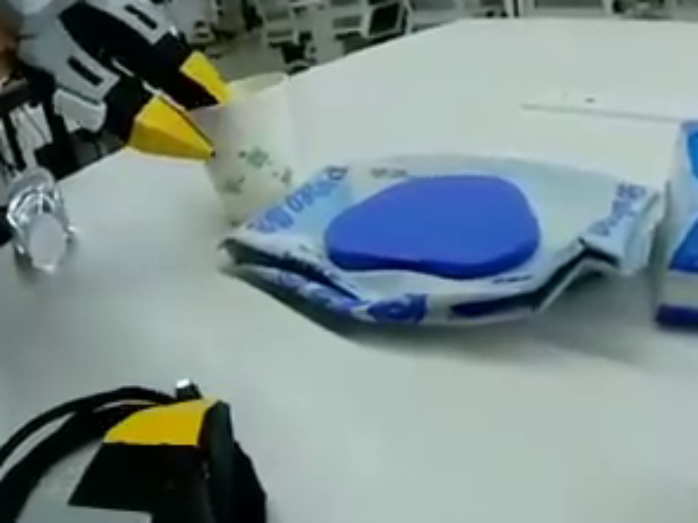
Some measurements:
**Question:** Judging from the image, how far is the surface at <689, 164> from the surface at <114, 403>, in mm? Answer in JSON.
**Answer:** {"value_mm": 261}

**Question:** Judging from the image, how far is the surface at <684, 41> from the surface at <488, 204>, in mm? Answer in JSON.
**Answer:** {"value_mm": 606}

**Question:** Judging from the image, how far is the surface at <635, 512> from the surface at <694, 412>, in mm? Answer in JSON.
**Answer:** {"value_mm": 44}

